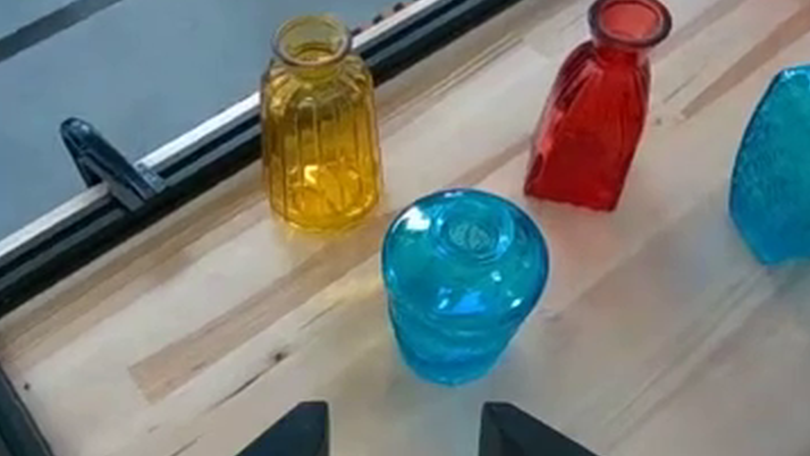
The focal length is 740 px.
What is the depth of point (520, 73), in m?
0.463
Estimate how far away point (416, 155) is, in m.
0.434
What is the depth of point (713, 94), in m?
0.451
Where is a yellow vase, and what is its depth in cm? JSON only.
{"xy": [321, 116], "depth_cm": 34.4}
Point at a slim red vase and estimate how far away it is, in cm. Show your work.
Position in the image: (593, 123)
Edges: (555, 84), (645, 114)
Apparent size = sqrt((645 - 555)**2 + (114 - 84)**2) = 95 px
Physical size ~ 4.7 cm
Depth = focal length * physical size / apparent size = 740 * 4.7 / 95 = 36.6 cm
